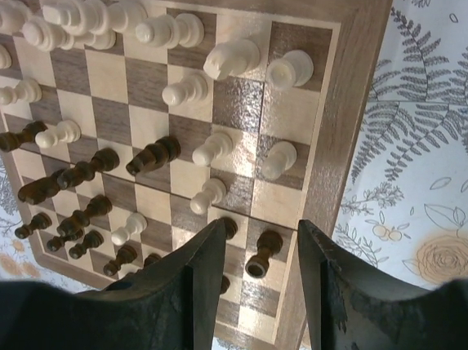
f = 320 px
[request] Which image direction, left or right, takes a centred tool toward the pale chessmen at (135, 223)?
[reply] left
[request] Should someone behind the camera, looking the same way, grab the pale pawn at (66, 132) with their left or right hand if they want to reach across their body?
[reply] right
